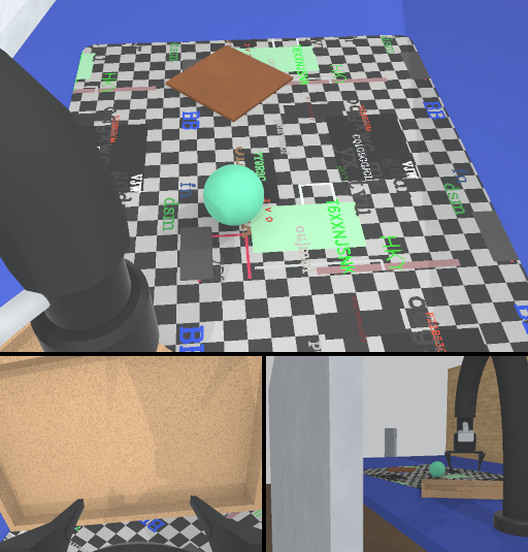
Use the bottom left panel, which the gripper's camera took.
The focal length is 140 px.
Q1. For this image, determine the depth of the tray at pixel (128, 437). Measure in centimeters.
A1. 14.1 cm

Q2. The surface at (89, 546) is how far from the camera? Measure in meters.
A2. 0.196 m

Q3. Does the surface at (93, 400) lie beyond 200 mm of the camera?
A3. no

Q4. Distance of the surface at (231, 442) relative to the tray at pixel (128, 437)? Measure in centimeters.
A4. 9.9 cm

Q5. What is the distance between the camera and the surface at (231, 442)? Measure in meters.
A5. 0.139 m

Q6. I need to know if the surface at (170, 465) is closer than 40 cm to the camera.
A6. yes

